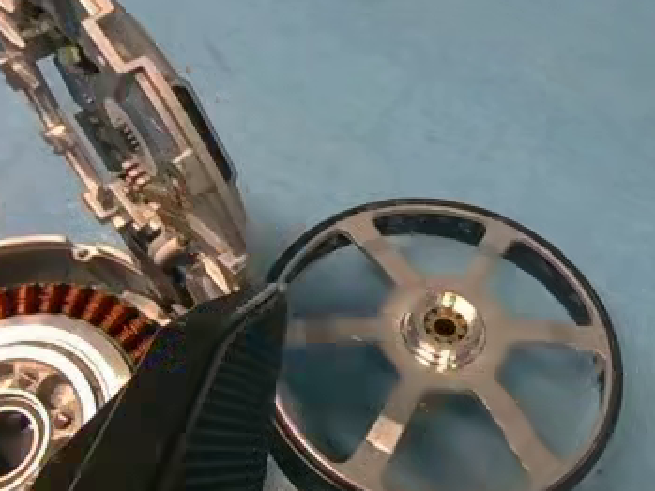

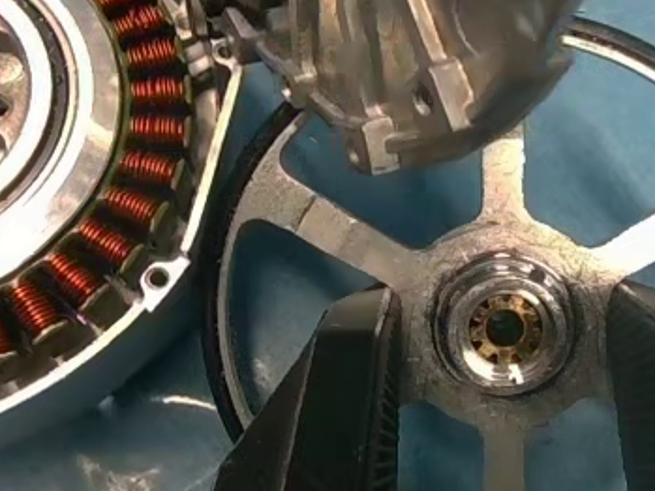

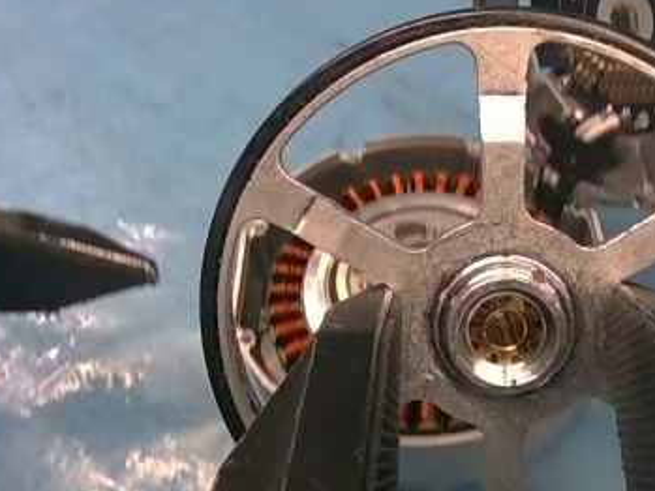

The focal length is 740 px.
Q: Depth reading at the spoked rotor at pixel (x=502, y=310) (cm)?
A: about 9.7 cm
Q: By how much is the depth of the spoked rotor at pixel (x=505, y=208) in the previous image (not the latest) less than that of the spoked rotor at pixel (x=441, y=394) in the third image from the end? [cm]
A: 9.2 cm
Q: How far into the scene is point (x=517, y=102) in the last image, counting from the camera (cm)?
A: about 9.9 cm
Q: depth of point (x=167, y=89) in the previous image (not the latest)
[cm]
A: about 11.2 cm
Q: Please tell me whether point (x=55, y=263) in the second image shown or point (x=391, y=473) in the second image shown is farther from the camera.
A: point (x=55, y=263) in the second image shown
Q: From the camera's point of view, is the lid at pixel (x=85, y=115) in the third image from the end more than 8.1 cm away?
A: yes
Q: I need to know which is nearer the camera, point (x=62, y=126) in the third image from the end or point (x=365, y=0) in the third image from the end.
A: point (x=62, y=126) in the third image from the end
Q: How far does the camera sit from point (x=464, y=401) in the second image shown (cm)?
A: about 9.7 cm
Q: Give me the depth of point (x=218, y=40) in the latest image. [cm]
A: about 30.8 cm
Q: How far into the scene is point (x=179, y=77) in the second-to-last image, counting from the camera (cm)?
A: about 11.3 cm
